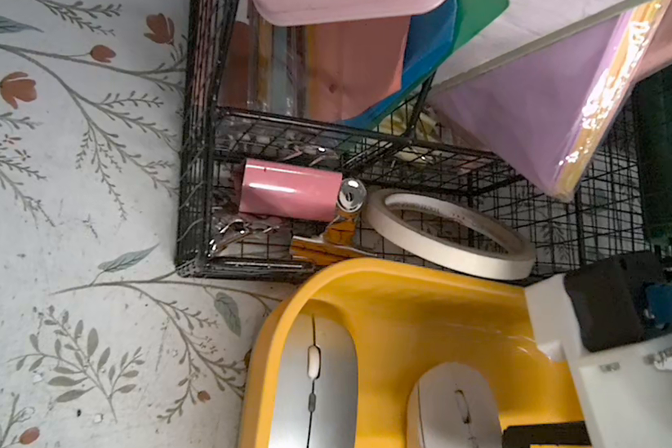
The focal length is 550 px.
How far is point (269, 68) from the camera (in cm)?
27.5
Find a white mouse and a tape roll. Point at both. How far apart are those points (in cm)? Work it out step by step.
White mouse: pixel (309, 430), depth ≈ 26.3 cm
Tape roll: pixel (511, 263), depth ≈ 26.1 cm
Difference across the image ≈ 12.2 cm
Depth difference = 26.3 - 26.1 = 0.2 cm
Total distance = √(difference across the image² + depth difference²) = √(12.2² + 0.2²) = 12.2 cm
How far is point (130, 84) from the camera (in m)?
0.28
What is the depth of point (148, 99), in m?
0.28
